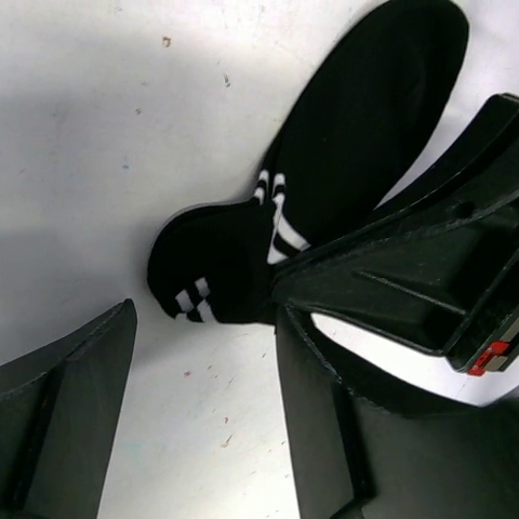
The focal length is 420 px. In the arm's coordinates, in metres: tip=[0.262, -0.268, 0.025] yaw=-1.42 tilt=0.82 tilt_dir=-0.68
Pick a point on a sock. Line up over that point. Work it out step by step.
Sock: at (363, 119)
Spot straight below the gripper: (183, 300)
Offset right in the picture ≈ 0.096 m
Offset up in the picture ≈ 0.063 m
Picture right, in the arm's axes = (cos(yaw), sin(yaw)) = (cos(-1.42), sin(-1.42)) = (0.150, -0.989)
Picture up, in the arm's axes = (-sin(yaw), cos(yaw)) = (0.989, 0.150)
Move = offset right × picture right + offset up × picture up = 0.096 × (0.150, -0.989) + 0.063 × (0.989, 0.150) = (0.077, -0.085) m
Goal = tip + move = (0.262, -0.268) + (0.077, -0.085) = (0.339, -0.353) m
Distance to move = √(0.077² + (-0.085)²) = 0.115 m
Lined up before the move (within 0.02 m)? 0.115 ≥ 0.02, so no
